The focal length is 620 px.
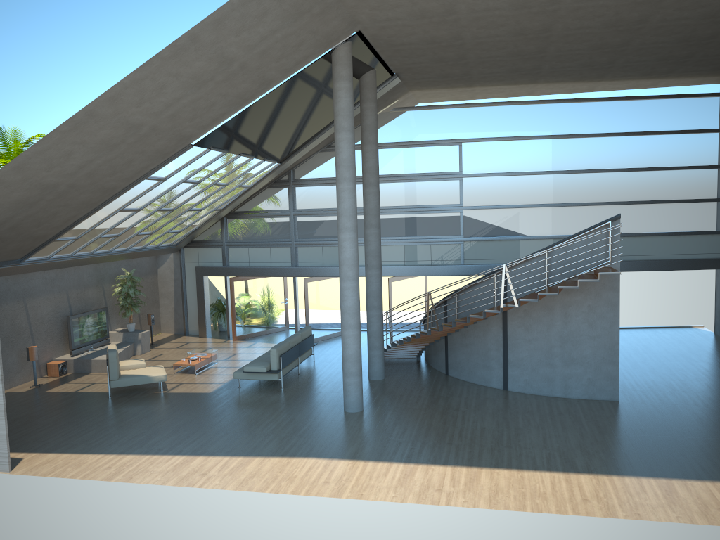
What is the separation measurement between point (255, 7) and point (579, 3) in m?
5.37

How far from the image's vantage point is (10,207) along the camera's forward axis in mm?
10520

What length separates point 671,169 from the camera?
16953mm

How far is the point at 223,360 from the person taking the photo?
657 inches

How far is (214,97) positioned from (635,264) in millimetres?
12195

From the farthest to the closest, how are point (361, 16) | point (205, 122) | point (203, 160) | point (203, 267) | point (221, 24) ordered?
point (203, 267), point (203, 160), point (205, 122), point (361, 16), point (221, 24)

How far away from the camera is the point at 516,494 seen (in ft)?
27.3

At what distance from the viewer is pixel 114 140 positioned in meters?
10.2

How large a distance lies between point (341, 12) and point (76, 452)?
8.47 metres

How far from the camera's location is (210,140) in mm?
12460

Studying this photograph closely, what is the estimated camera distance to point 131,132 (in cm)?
1024

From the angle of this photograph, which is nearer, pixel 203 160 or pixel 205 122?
pixel 205 122

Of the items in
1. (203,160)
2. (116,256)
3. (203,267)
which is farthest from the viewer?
(203,267)

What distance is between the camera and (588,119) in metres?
17.0

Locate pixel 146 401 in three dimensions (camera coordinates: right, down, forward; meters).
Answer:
(-4.50, 2.77, 13.15)

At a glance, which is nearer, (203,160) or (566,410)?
(566,410)

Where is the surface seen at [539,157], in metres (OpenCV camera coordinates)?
(4.94, -3.11, 17.16)

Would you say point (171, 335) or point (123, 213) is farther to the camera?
point (171, 335)

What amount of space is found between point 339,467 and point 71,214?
24.3ft

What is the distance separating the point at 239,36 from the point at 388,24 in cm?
311

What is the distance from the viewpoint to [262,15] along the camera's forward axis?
29.2ft

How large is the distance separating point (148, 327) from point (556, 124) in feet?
45.6

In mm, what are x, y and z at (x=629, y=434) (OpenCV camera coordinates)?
(4491, 2735, 10386)
